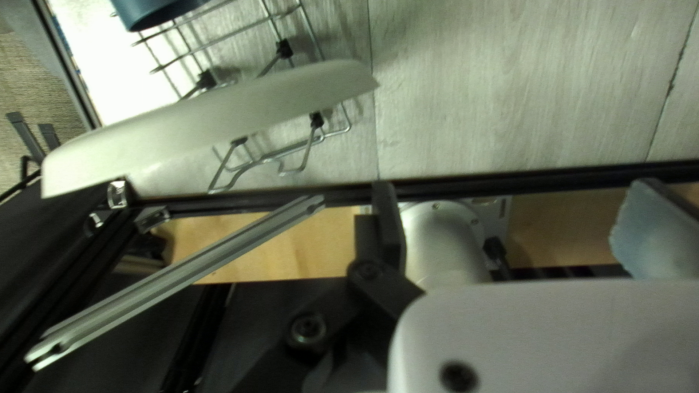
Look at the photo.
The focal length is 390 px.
Q1. What distance is point column 354, row 174 from the camera at?
A1. 47.5 centimetres

Q2. Seen from the camera, which is farther off, point column 418, row 209 or point column 235, row 354?
A2. Point column 235, row 354

Q3. Depth estimate for point column 602, row 135, please.
A3. 43.8 centimetres

Q4. How far into the scene is point column 196, row 131, counting from the camera?
A4. 19.1 centimetres

Q5. how far is point column 356, row 352 from point column 235, row 354 in real life
A5. 81.2 centimetres

